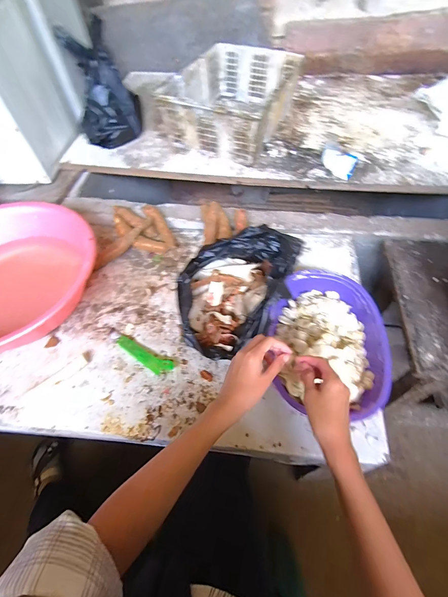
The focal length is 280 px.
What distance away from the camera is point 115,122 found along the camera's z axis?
0.93m

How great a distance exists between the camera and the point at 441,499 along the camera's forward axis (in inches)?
37.74

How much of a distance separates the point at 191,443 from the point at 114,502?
0.10 m

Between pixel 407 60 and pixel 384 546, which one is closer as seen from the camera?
pixel 384 546

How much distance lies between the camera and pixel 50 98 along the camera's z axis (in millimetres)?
915

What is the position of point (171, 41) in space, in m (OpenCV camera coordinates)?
(-0.229, -1.113, 1.231)

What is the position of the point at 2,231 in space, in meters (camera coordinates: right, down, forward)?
(-0.553, -0.166, 0.711)

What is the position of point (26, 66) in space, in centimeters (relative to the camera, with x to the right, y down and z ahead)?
(-55.6, -65.3, 80.1)

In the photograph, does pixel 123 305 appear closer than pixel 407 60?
Yes

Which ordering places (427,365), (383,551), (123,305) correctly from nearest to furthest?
(383,551) < (427,365) < (123,305)

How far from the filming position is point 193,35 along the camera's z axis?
1220 mm

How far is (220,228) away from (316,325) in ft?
1.18

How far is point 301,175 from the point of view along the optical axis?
0.89m

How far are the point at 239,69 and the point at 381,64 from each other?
0.69 m

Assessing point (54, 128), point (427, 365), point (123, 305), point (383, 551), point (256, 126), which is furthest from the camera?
point (54, 128)

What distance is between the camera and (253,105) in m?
1.16

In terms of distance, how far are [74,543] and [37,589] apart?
1.45 inches

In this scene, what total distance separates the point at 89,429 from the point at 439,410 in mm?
1013

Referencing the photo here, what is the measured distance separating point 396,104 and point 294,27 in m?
0.53

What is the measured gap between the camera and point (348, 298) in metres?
0.61

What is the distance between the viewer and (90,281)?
2.356 ft

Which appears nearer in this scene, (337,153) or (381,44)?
(337,153)

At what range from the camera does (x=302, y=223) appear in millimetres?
803
